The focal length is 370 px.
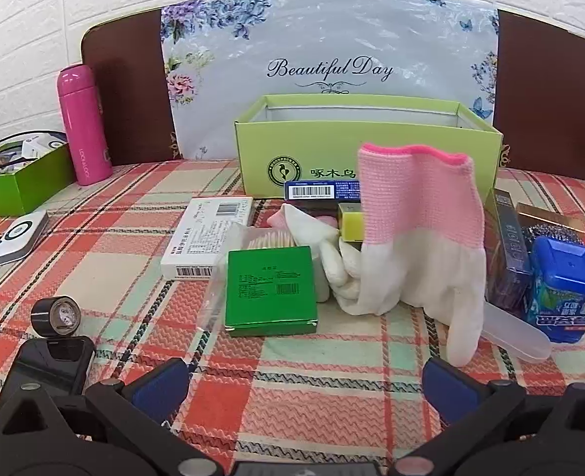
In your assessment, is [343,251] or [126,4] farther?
[126,4]

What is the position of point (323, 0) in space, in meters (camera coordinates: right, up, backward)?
(0.039, 0.325, -0.424)

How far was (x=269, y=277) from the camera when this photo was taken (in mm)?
249

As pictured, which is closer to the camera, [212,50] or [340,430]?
[340,430]

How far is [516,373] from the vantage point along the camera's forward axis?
0.19 metres

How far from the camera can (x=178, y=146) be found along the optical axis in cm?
56.4

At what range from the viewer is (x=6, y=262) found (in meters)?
0.33

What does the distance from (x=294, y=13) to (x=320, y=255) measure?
1.201 feet

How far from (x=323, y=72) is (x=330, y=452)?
463 mm

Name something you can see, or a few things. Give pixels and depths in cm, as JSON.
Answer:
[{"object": "frosted plastic case", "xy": [515, 335], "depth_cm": 19.7}, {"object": "blue tub", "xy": [567, 283], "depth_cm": 18.9}, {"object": "black phone", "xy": [51, 367], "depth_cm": 20.3}, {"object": "plaid tablecloth", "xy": [335, 411], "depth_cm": 18.4}, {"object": "pink-and-white glove", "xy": [419, 238], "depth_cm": 20.7}, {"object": "pink bottle", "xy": [83, 122], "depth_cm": 48.8}]

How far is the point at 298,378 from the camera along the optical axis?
207 millimetres

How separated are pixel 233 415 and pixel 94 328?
0.14m

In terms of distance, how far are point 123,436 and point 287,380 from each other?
150 mm

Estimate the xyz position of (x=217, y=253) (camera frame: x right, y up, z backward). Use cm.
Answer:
(-6.1, -1.2, -29.5)

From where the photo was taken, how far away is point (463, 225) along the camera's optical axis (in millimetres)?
177

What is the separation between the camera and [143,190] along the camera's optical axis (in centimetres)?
45.7

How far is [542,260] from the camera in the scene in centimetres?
21.0

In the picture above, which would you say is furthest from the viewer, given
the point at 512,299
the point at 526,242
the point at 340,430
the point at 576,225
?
the point at 576,225
